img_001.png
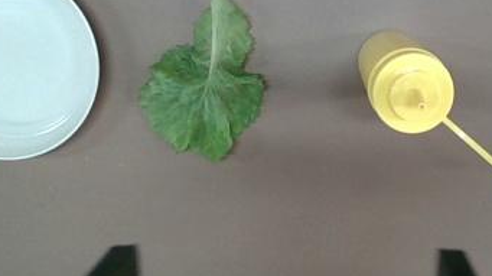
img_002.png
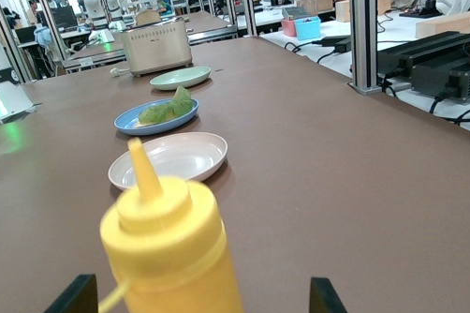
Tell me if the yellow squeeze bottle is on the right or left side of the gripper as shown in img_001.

right

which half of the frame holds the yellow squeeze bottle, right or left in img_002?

left

